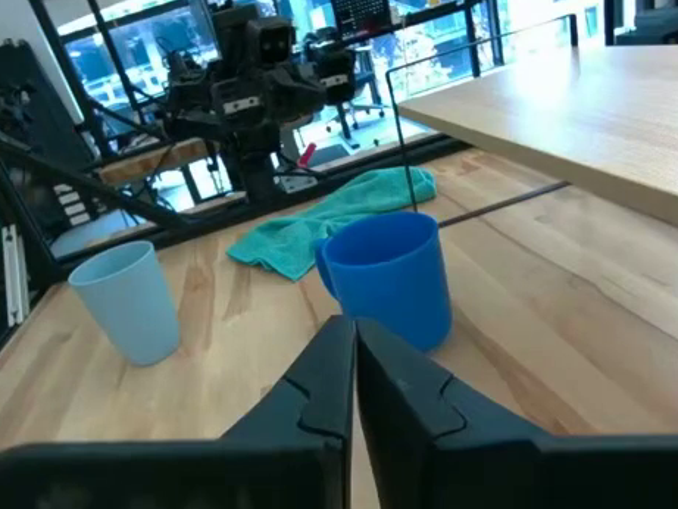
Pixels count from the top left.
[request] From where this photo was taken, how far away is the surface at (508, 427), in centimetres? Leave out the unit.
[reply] 6.3
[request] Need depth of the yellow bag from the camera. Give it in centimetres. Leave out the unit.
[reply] not in this picture
